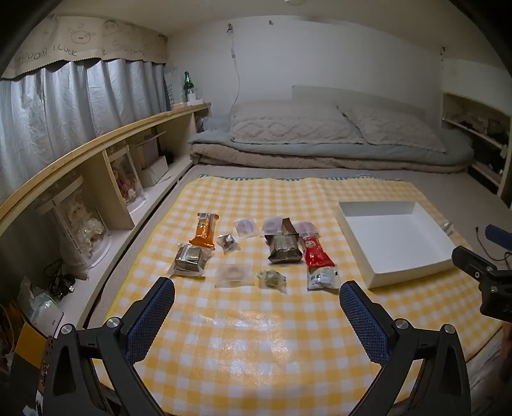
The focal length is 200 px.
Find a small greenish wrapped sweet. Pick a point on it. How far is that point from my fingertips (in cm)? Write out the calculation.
Where the fingertips would meet: pixel (254, 275), depth ≈ 13.1 cm
Small greenish wrapped sweet: pixel (271, 277), depth ≈ 34.6 cm
Ahead = object depth - fingertip depth = 34.6 - 13.1 = 21.5 cm
Right of the fingertips ≈ 2.9 cm
Down from the fingertips ≈ 6.1 cm
Straight-line distance = √(ahead² + right² + down²) = √(21.5² + 2.9² + 6.1²) = 22.5 cm
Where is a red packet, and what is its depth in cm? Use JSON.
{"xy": [317, 254], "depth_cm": 37.0}
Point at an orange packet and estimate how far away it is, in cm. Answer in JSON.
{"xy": [205, 231], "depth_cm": 44.3}
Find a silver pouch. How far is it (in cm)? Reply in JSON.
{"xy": [323, 277], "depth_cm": 33.6}
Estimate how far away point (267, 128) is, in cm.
93.3
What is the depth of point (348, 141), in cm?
88.5
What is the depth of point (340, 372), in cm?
19.8
